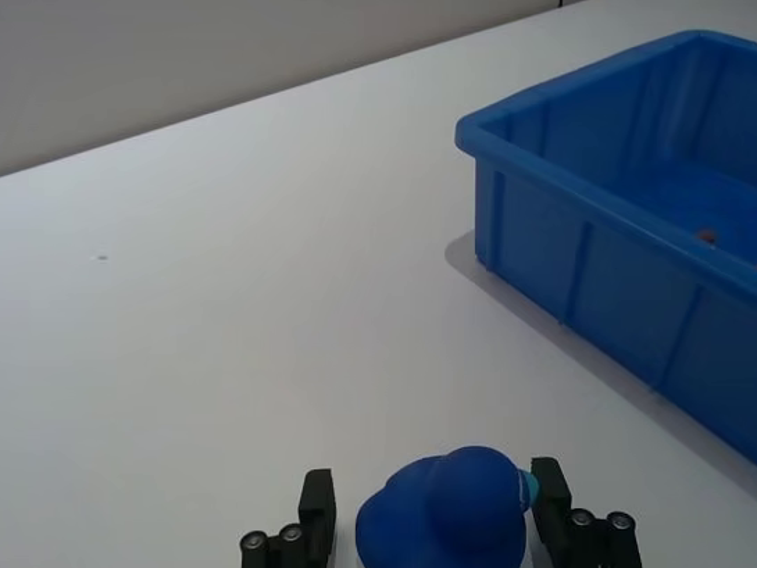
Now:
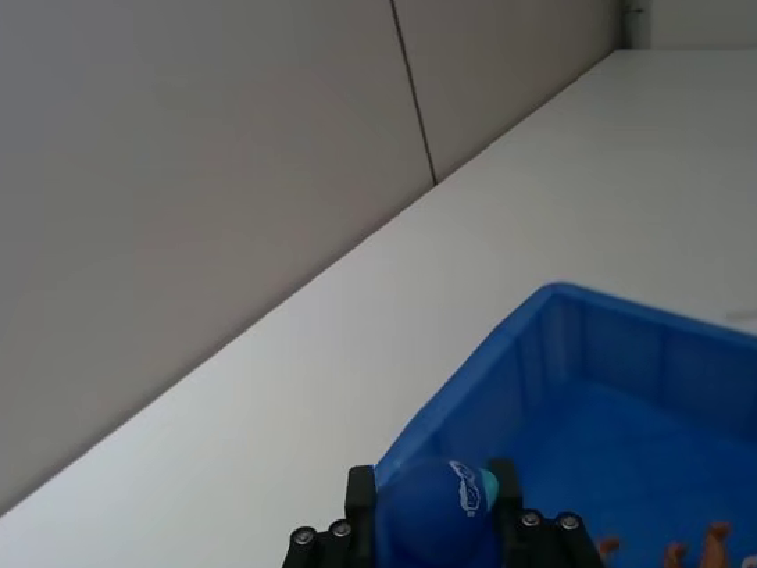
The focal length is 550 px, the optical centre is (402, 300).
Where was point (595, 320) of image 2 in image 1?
[733, 73]
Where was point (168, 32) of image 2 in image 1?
out of view
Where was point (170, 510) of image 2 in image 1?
[238, 176]
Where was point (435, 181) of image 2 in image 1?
[561, 3]
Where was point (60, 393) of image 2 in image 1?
[153, 52]
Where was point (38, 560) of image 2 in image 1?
[105, 186]
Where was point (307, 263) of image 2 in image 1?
[414, 32]
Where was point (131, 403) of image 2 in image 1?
[213, 98]
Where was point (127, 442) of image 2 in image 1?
[203, 126]
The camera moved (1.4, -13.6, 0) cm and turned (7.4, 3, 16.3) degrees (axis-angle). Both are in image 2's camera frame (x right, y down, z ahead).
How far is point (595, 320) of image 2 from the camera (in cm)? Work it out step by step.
Same point in image 1: (733, 73)
Lens distortion: small
Corrected for the turn = (733, 73) rotated by (-7.4, -3, -16.3) degrees = (619, 84)
Disparity in y = 84 - 320 = -236 px
Pixels from centre = 84 - 300 = -216 px
Depth = (focal length × move down - pixels from centre × move ahead) / disparity = (550 × (-13.6) - (-216) × 0) / (-236) = (-7480 - 0) / (-236) = -7480 / (-236) = 31.7 cm
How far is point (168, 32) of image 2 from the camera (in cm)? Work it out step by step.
Same point in image 1: out of view, so can't triangulate
Estimated depth ≈ 38.3 cm
